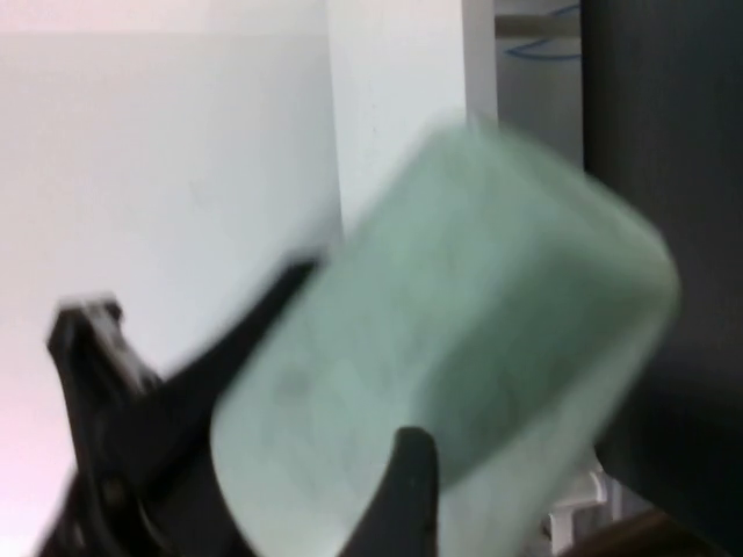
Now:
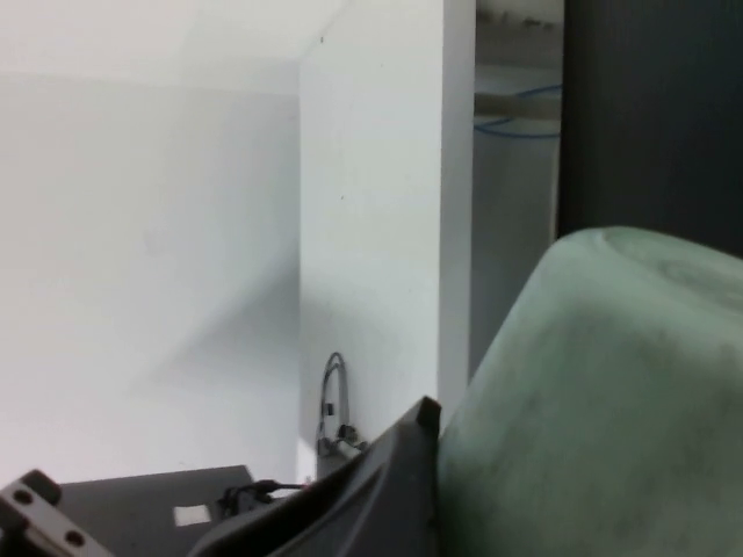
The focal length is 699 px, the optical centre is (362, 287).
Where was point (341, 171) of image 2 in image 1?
[381, 107]
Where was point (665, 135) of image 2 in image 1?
[687, 35]
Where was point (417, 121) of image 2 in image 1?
[448, 47]
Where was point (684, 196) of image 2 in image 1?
[707, 93]
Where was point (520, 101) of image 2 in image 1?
[554, 20]
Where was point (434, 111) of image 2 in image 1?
[464, 36]
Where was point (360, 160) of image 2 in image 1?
[398, 94]
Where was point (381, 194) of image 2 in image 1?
[419, 125]
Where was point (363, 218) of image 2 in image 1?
[404, 151]
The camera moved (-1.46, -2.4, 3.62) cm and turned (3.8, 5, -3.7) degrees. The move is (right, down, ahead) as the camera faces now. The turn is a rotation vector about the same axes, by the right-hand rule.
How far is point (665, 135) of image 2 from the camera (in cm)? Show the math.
Same point in image 1: (687, 35)
Lens distortion: small
With the camera's turn undone = (687, 35) rotated by (-3.8, -5, 3.7) degrees = (623, 112)
Shift in x = 623 − 665 = -42 px
Pixels from centre = 623 − 362 = 261 px
Depth = (focal length × move right − pixels from centre × move ahead) ÷ shift = (699 × (-1.46) − 261 × 3.62) ÷ (-42) = (-1020.54 − 944.82) ÷ (-42) = -1965.36 ÷ (-42) = 46.8 cm
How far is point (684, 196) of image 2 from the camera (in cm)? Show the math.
Same point in image 1: (707, 93)
Lens distortion: small
With the camera's turn undone = (707, 93) rotated by (-3.8, -5, 3.7) degrees = (639, 168)
Shift in x = 639 − 684 = -45 px
Pixels from centre = 639 − 362 = 277 px
Depth = (focal length × move right − pixels from centre × move ahead) ÷ shift = (699 × (-1.46) − 277 × 3.62) ÷ (-45) = (-1020.54 − 1002.74) ÷ (-45) = -2023.28 ÷ (-45) = 45.0 cm
